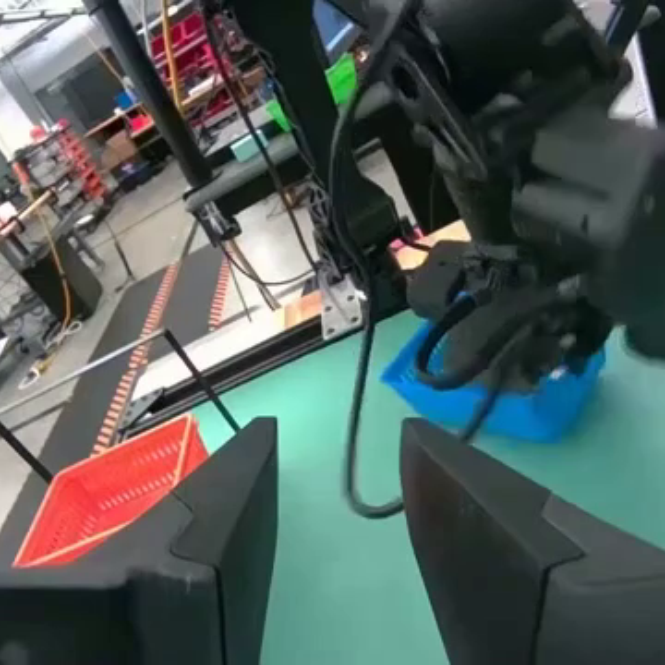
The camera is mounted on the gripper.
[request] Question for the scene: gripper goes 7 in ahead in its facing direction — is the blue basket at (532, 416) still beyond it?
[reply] Yes
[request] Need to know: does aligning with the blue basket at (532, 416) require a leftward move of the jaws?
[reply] No
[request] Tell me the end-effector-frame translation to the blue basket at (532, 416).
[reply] 6.3 in to the right / 5.4 in down / 10.8 in forward
